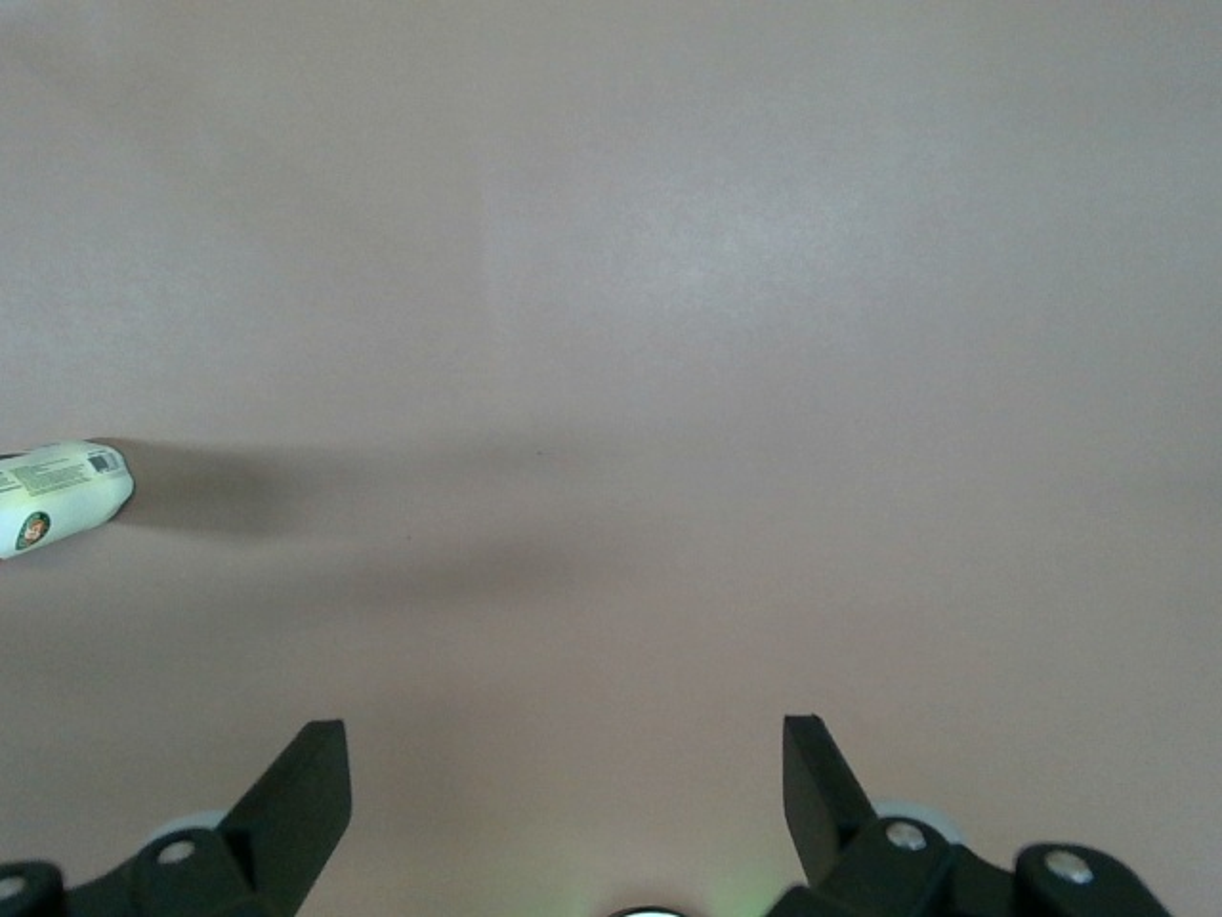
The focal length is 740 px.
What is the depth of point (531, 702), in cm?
67.3
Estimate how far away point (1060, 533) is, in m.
0.649
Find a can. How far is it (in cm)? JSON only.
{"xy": [58, 493], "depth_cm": 54.2}
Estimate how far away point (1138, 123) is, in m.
0.587
